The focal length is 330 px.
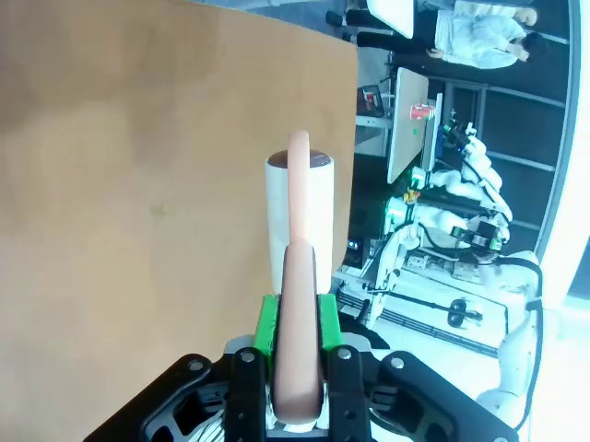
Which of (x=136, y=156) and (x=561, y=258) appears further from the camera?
(x=561, y=258)

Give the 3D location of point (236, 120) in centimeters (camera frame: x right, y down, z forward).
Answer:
(-7.2, -13.2, 39.8)

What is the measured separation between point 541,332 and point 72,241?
1.00 metres

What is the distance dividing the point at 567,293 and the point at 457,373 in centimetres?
216.2

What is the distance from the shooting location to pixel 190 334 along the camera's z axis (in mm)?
404

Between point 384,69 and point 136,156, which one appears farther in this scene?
point 384,69

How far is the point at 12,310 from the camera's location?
0.19m

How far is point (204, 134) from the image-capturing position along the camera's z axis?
355mm

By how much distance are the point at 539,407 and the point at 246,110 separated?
397.2 centimetres

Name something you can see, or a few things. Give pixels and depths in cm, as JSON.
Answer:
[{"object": "tabletop", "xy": [139, 184], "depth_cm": 29.2}, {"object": "lint roller", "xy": [300, 215], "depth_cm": 17.1}]

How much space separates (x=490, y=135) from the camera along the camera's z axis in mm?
3618

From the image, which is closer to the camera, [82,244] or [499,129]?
[82,244]

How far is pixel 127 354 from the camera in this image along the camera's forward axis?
312 millimetres

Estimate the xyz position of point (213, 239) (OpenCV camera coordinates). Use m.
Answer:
(-0.101, 0.017, 0.412)

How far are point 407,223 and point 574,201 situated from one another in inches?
122.43

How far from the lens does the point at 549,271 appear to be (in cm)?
347.3

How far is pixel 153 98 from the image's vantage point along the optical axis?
280mm

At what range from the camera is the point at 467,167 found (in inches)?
66.96
